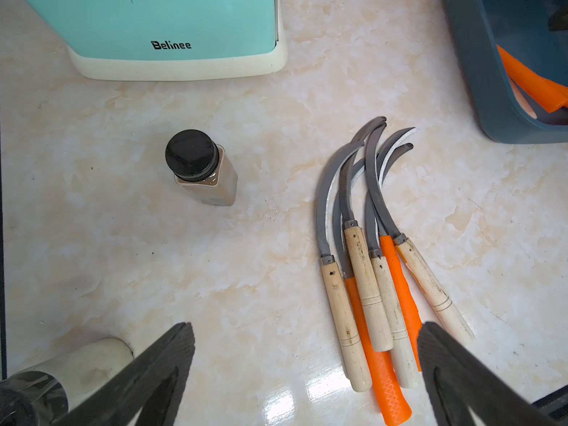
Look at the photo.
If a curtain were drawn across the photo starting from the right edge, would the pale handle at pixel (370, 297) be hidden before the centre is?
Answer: yes
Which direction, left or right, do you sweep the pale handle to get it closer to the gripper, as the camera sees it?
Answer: left
